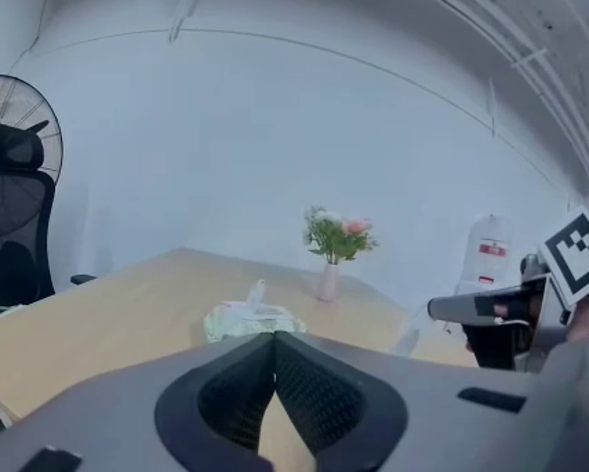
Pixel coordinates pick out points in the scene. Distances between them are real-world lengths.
dist the point at (433, 146) to the point at (228, 320):
158.4 centimetres
the point at (175, 131) distance from lens:
95.8 centimetres
3D dist the point at (364, 280) to the point at (450, 221):
76.7 centimetres
distance from camera to the point at (364, 280):
119.3 centimetres
